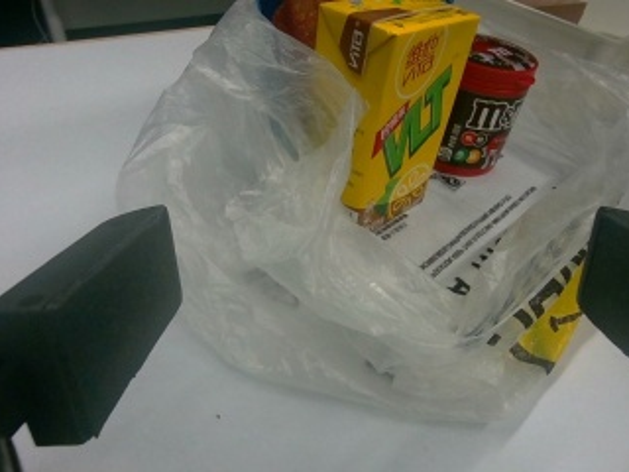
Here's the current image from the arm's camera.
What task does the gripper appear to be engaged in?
The gripper appears to be approaching a plastic bag of packaged food and drink, possibly to handle the bag or its contents.
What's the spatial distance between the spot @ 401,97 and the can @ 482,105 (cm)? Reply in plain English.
Approximately 9.3 centimetres.
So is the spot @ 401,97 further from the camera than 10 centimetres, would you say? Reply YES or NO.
YES.
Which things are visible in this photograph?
The visible things include a translucent plastic bag, a yellow drink carton, an M&M's container, a partly hidden blue and orange-brown item, a white table and two dark gripper fingers.
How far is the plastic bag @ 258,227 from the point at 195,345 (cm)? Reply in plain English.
The distance is about 6.8 centimetres.
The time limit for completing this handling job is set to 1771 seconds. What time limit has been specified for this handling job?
The specified time limit is 1771 seconds.
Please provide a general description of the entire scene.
A translucent plastic bag rests on a white surface, with a yellow drink carton and a red and dark brown M&M's container in or on it. Another item with blue and orange-brown colouring is partly visible behind the carton. Two dark gripper fingers extend into view from the left and right edges.
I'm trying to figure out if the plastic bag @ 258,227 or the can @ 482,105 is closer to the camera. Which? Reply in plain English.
I'd say the plastic bag.
